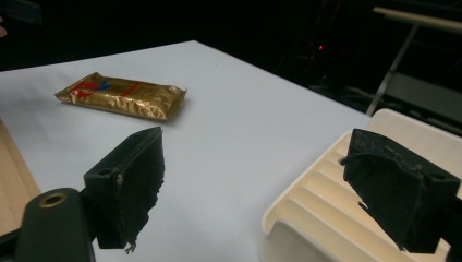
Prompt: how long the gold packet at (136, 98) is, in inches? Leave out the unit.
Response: 7.4

